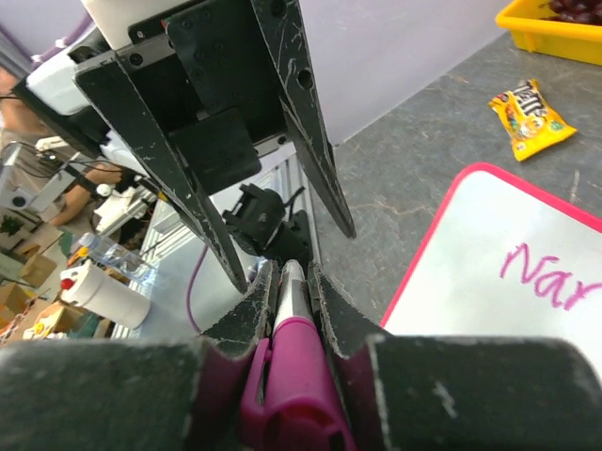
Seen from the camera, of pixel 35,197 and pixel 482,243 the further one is pixel 35,197.
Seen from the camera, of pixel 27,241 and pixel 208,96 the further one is pixel 27,241.
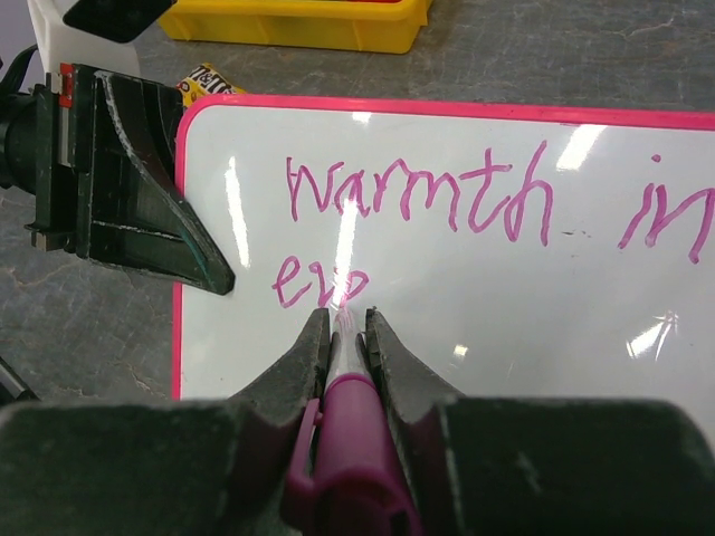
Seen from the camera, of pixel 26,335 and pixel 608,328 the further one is pixel 26,335.
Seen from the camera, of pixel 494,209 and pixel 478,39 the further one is pixel 478,39.
